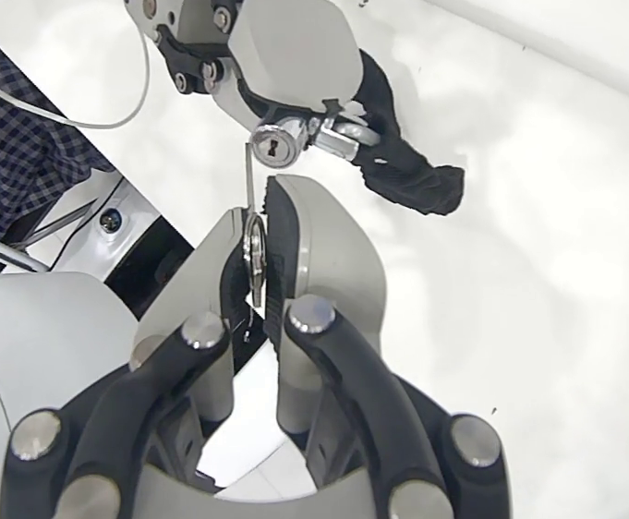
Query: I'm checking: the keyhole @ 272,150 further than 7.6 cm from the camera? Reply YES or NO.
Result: YES
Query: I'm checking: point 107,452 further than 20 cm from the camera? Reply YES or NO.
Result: NO
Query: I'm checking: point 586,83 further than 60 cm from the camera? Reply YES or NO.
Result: NO
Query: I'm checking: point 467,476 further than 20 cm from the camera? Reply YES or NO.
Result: NO
